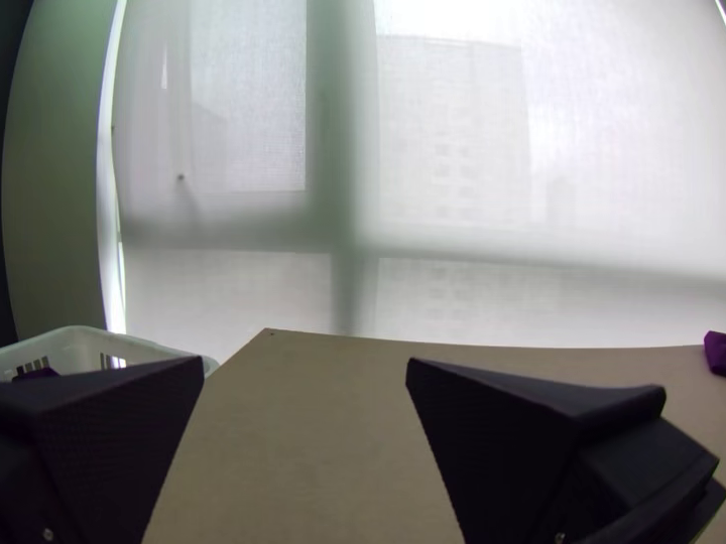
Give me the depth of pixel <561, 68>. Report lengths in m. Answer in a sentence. Measured from the camera, pixel <561, 68> is 0.52 metres away.
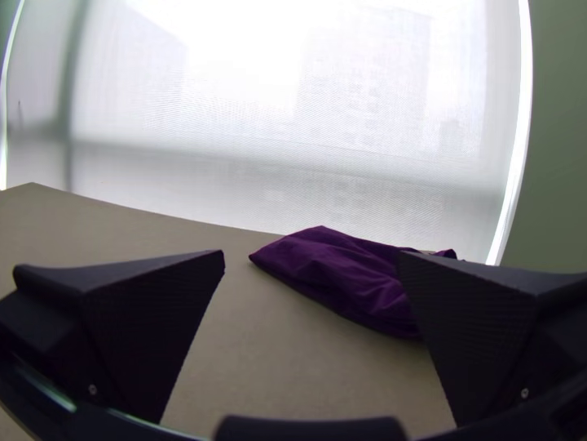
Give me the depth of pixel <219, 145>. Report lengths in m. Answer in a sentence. Measured from the camera, pixel <219, 145> is 0.63 metres away.
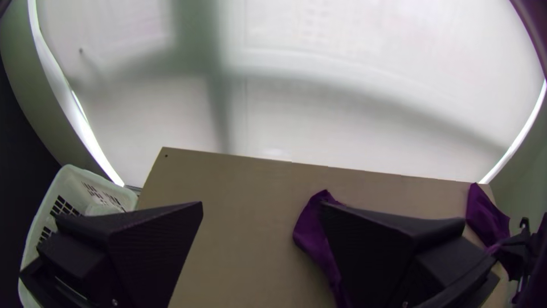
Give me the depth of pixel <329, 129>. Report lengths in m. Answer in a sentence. Measured from the camera, pixel <329, 129> is 0.44 metres away.
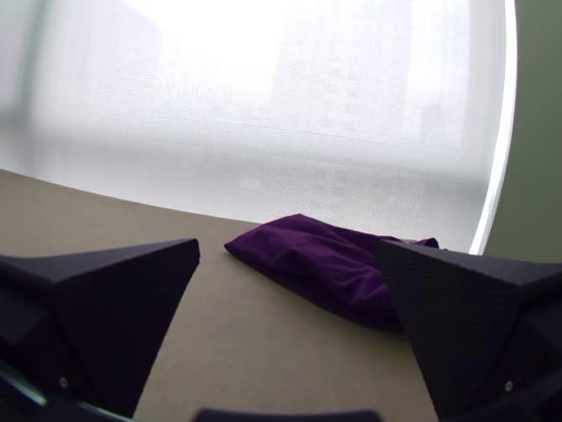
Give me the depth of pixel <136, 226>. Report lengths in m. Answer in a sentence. Measured from the camera, pixel <136, 226> is 0.47 metres away.
